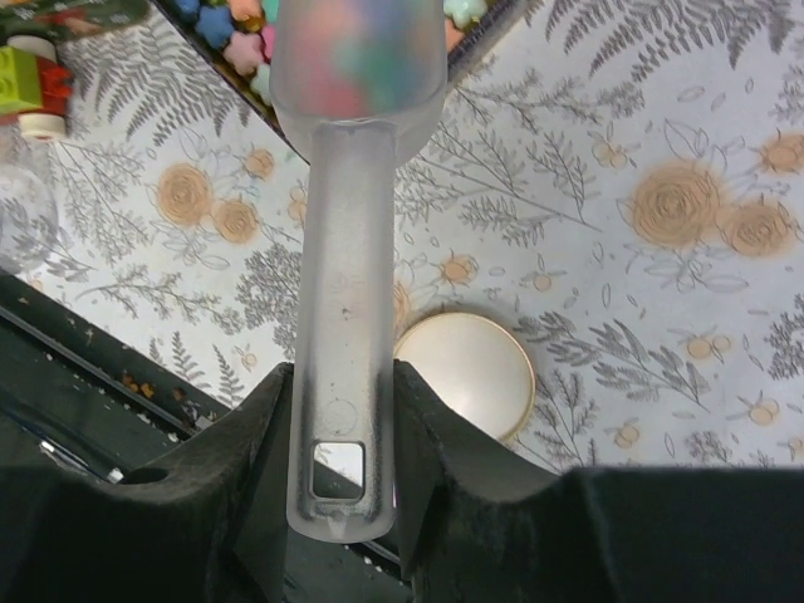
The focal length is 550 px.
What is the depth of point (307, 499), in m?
0.120
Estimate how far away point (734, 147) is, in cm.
27.7
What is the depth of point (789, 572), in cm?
3.0
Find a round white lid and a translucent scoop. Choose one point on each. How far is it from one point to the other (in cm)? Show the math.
Round white lid: pixel (467, 357), depth ~ 31.9 cm
Translucent scoop: pixel (361, 57), depth ~ 16.4 cm
Gap in the image plane ~ 12.5 cm
Depth gap = 31.9 - 16.4 = 15.5 cm
Straight-line distance = sqrt(gap in the image plane**2 + depth gap**2) = sqrt(12.5**2 + 15.5**2) = 19.9 cm
